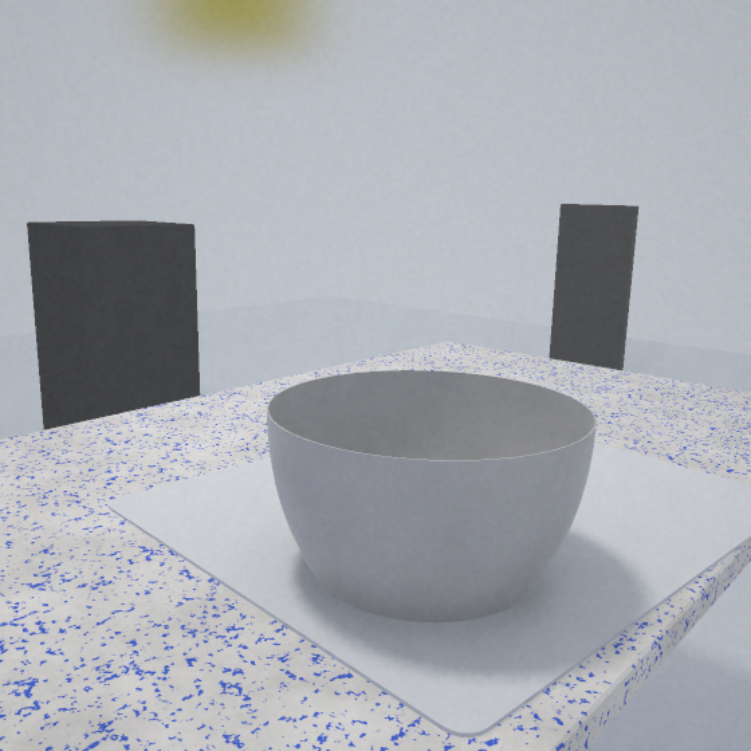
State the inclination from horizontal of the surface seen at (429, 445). 75 deg
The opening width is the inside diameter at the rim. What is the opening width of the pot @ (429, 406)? 0.243 m
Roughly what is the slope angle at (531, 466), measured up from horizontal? 88 deg
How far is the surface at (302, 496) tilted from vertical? 9 deg
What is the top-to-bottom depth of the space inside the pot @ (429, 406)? 0.120 m
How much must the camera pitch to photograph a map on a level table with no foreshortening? 77 deg
